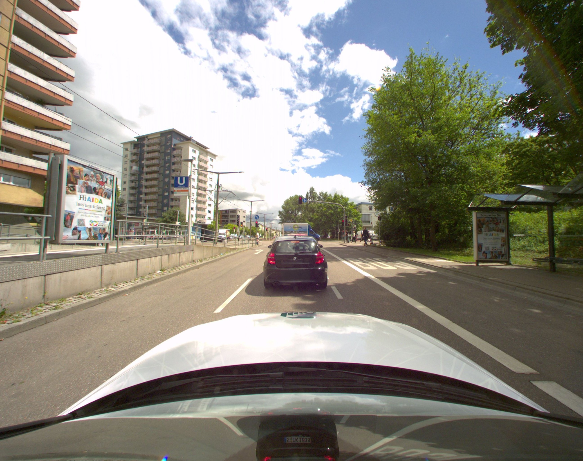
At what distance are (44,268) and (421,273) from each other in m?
9.97

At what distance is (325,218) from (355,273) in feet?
162

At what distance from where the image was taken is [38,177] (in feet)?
73.9

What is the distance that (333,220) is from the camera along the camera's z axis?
6684 centimetres

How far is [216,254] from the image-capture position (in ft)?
44.1

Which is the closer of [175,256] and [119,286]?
[119,286]

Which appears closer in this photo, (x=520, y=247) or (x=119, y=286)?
(x=119, y=286)

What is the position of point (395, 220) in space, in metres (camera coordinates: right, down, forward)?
(9.32, -0.77, 20.34)

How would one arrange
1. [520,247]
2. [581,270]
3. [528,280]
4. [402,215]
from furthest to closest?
[402,215], [520,247], [581,270], [528,280]

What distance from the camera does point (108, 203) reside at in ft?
18.7

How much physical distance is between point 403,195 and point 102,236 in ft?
48.8

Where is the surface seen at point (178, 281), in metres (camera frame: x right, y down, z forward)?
(-3.64, 1.61, 6.76)

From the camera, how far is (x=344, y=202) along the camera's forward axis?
56.1m

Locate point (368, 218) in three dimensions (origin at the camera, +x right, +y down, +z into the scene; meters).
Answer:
(20.50, -3.06, 61.64)

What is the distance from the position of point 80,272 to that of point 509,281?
10563 mm

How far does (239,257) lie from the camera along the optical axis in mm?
13230

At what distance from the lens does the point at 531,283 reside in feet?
18.4

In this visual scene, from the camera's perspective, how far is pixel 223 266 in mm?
9590

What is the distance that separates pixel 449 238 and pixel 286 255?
18936mm

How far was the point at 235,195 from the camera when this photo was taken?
1225 inches

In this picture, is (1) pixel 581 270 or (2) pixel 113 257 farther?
(1) pixel 581 270

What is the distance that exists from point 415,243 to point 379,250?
19.7ft

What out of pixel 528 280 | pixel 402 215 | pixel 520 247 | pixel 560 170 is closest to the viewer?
pixel 528 280
